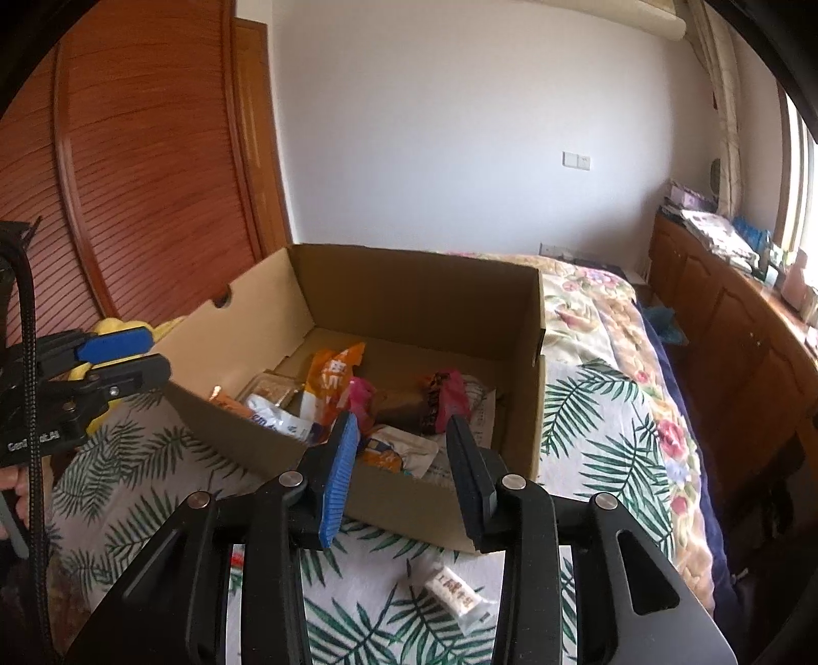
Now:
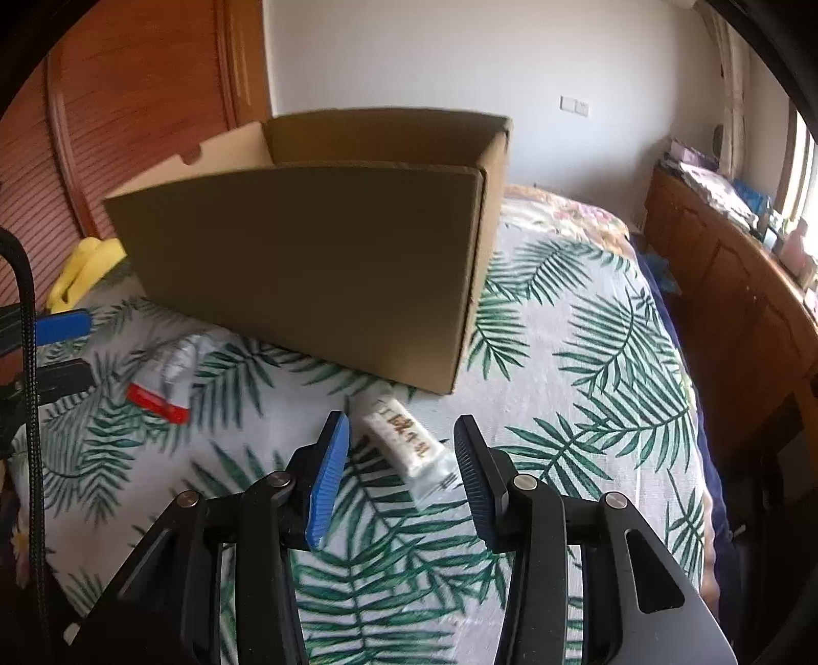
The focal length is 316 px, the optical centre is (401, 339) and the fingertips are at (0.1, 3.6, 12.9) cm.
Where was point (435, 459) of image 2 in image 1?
[476, 605]
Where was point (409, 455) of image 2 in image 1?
[459, 606]
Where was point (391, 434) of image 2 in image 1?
[446, 594]
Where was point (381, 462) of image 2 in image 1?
[436, 606]
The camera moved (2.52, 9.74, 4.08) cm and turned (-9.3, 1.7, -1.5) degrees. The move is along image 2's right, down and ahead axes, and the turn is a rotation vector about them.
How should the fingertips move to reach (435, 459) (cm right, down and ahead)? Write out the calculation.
In image 1: (476, 605)
Lens distortion: too large to triangulate
Estimated depth ≈ 13.5 cm
Right of the camera ≈ 1.6 cm
Down from the camera ≈ 5.4 cm
Offset = (right, down, depth) - fingertips = (1.6, 5.4, 13.5) - (0.1, 3.6, 12.9) = (1.5, 1.8, 0.6) cm
Between the fingers? no
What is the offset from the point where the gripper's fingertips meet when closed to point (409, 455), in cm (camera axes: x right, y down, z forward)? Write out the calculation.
In image 1: (459, 606)
Lens distortion: too large to triangulate
Estimated depth ≈ 13.5 cm
Right of the camera ≈ 0.4 cm
Down from the camera ≈ 5.2 cm
Offset = (right, down, depth) - fingertips = (0.4, 5.2, 13.5) - (0.1, 3.6, 12.9) = (0.3, 1.6, 0.6) cm
Between the fingers? maybe
